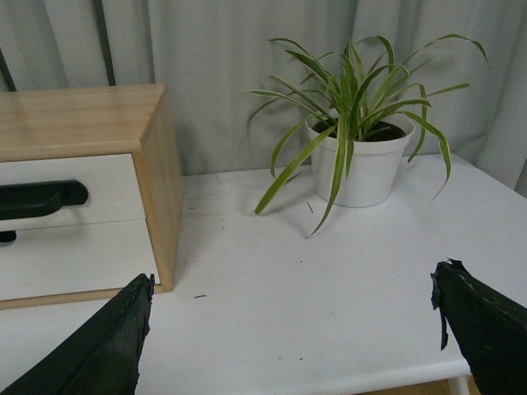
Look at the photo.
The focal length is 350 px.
Would a move to the left bring the gripper in line with the drawer seen at (x=102, y=180)?
yep

Determine the axial distance between the fingertips and the drawer seen at (x=102, y=180). Give it in millimetres.
238 millimetres

